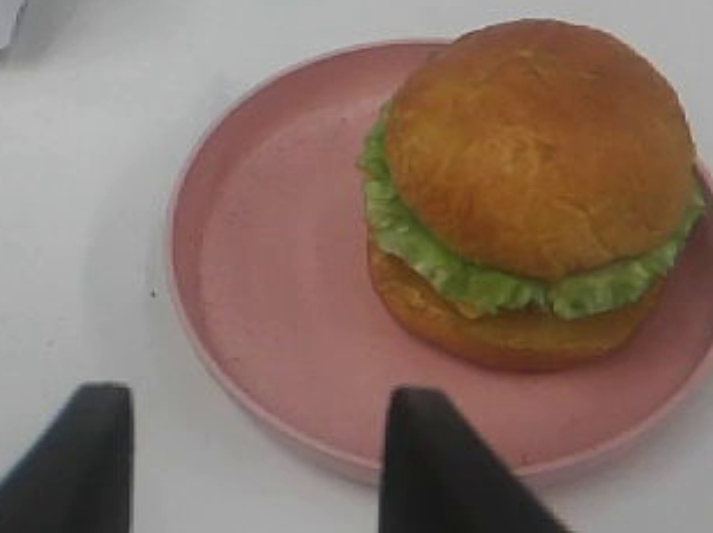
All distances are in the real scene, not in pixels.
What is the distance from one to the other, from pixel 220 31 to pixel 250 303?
0.532ft

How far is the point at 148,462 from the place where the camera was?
389mm

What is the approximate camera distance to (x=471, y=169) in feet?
1.225

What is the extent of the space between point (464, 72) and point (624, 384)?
0.395 feet

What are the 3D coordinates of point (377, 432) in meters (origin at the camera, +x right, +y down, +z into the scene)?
(0.007, 0.056, 0.398)

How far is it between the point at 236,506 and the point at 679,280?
0.182 meters

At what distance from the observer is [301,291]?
17.14 inches

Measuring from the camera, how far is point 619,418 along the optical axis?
15.79 inches

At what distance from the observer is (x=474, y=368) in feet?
1.366

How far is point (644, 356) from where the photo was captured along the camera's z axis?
41.8cm

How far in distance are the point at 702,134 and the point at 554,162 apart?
15.3cm

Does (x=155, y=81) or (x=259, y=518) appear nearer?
(x=259, y=518)

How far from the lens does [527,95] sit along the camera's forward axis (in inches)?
14.73

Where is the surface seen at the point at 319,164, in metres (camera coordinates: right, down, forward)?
(-0.015, -0.042, 0.477)

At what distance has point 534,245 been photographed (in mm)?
372

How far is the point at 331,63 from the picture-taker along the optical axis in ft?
1.585

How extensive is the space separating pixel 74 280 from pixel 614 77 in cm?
21.1

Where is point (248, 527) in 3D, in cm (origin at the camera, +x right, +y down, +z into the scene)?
(-3.5, 8.3, 37.5)

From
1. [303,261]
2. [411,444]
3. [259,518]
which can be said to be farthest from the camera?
[303,261]

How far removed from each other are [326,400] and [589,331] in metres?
0.092

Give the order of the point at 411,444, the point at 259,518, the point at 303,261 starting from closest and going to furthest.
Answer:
the point at 411,444 → the point at 259,518 → the point at 303,261

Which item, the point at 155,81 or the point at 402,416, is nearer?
the point at 402,416
